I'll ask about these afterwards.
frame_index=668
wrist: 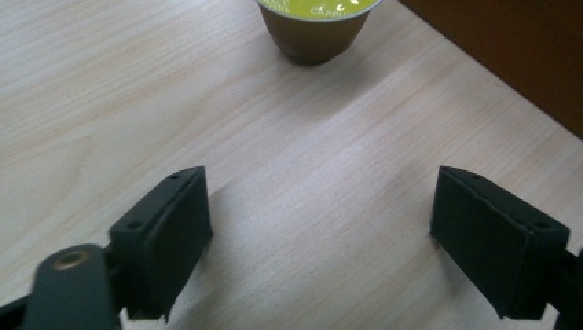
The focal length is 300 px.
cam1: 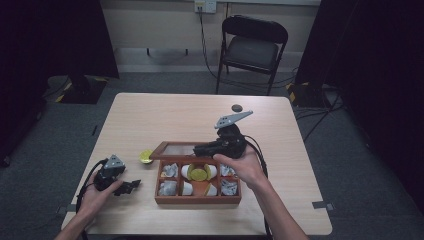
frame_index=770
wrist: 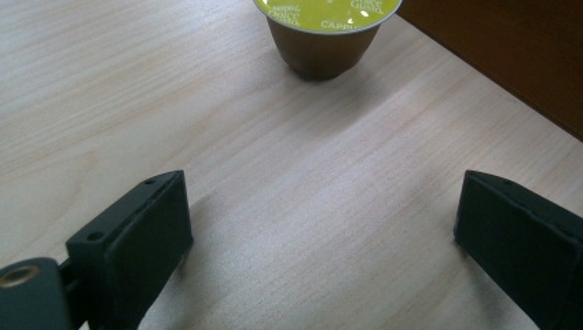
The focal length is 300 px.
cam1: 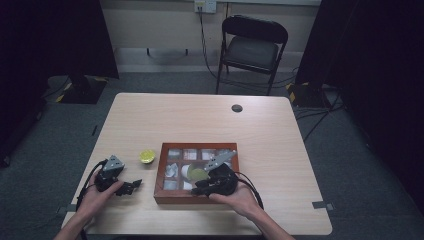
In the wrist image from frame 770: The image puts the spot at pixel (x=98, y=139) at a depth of 4.8 inches.
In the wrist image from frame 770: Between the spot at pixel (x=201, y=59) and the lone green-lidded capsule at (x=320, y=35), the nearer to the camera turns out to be the lone green-lidded capsule at (x=320, y=35).
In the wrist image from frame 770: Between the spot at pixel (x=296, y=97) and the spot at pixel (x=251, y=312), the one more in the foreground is the spot at pixel (x=251, y=312).
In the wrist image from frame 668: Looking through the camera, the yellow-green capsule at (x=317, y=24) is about 3.9 inches away.
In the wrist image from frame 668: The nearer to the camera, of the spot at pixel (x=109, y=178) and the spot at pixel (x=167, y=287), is the spot at pixel (x=167, y=287).
